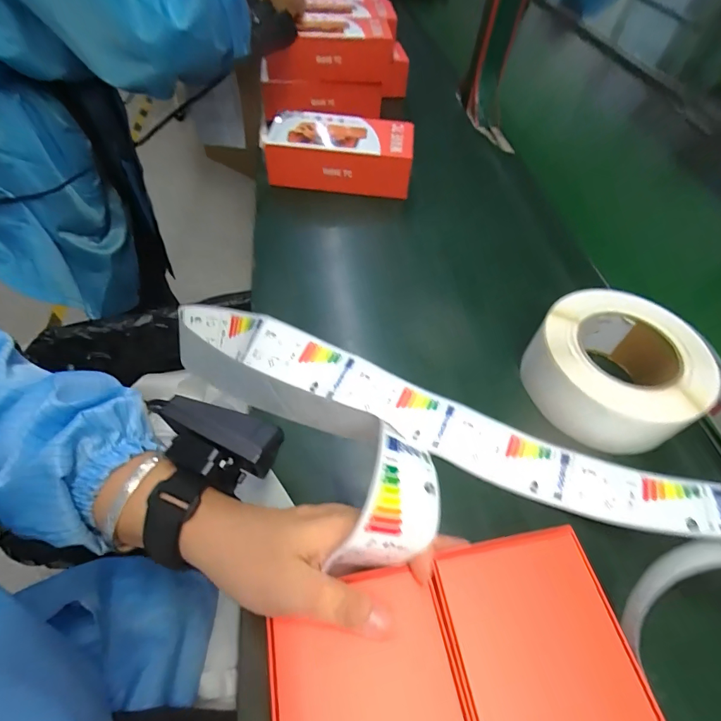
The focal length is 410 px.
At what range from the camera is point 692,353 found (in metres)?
0.331

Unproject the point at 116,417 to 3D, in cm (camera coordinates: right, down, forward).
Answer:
(-14.6, 3.4, 24.8)

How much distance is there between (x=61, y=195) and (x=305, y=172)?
1.172ft

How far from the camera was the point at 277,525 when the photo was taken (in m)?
0.221

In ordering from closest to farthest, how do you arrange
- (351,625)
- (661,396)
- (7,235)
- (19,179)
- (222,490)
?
(351,625)
(222,490)
(661,396)
(19,179)
(7,235)

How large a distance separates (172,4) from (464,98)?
513mm

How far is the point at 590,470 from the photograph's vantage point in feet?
1.058

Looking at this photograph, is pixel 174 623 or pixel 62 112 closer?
pixel 174 623

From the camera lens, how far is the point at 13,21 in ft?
1.409

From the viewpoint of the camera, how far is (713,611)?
28.6 centimetres

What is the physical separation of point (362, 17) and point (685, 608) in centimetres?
82.7

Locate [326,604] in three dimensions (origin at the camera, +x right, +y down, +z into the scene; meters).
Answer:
(-0.017, 0.120, 0.204)

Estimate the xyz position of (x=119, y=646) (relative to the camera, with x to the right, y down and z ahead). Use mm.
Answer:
(-178, 211, 306)

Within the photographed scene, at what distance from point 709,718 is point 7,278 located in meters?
0.887

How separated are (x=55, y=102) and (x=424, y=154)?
1.684ft

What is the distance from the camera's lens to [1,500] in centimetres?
21.9

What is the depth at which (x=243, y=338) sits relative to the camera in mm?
408

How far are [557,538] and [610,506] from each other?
0.273ft

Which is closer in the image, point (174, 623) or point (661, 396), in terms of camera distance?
point (661, 396)

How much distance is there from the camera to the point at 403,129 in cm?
54.2

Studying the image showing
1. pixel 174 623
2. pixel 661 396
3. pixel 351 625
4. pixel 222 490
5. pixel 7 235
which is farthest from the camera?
pixel 7 235

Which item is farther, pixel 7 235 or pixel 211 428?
pixel 7 235

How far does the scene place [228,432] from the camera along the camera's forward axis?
0.242 metres
